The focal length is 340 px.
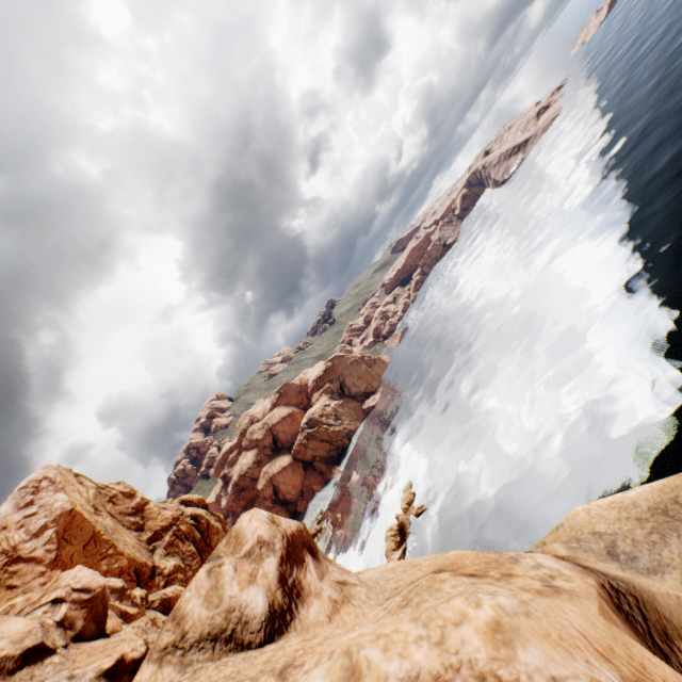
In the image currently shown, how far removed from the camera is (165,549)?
132ft

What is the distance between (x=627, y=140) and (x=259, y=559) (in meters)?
91.1

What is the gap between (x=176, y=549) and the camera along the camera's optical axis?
40906mm

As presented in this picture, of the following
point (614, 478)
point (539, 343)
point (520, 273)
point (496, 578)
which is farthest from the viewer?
point (520, 273)

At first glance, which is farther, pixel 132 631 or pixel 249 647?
pixel 132 631

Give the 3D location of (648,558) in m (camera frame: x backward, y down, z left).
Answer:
(-3.98, 2.54, -3.59)

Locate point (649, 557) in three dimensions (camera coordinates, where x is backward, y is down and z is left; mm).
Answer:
(-3979, 2530, -3599)

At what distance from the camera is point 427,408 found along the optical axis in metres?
72.3

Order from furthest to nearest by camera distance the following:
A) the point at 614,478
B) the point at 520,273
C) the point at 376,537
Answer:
the point at 520,273, the point at 376,537, the point at 614,478

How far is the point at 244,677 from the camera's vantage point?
2.69m

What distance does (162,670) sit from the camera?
3.21 metres

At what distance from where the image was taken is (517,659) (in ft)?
6.54

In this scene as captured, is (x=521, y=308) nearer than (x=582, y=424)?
No

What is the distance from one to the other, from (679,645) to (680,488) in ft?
6.98

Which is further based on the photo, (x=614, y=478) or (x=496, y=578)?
(x=614, y=478)

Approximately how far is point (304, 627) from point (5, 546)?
42.1 meters

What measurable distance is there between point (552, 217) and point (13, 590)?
9754cm

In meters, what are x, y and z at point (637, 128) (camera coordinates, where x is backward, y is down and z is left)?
(-63.44, -39.55, -55.21)

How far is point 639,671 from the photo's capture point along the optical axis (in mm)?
2059

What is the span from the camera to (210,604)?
3.72 m

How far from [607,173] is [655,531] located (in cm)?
8217

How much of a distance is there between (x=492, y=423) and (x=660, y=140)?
53176 mm

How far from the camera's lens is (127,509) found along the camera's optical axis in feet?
137
